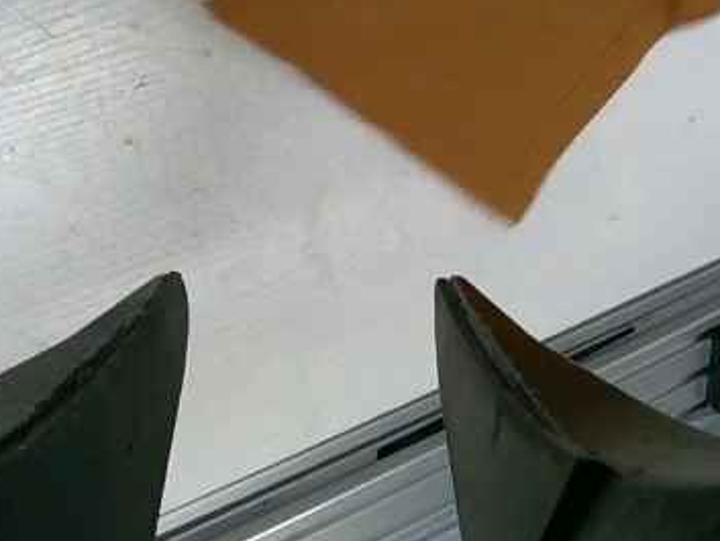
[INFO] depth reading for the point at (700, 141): 0.382m.
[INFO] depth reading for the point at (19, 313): 0.282m.
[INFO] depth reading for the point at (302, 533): 0.410m.
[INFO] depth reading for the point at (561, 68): 0.321m.
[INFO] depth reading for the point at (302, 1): 0.264m.
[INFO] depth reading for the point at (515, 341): 0.110m.
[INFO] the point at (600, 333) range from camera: 0.428m.
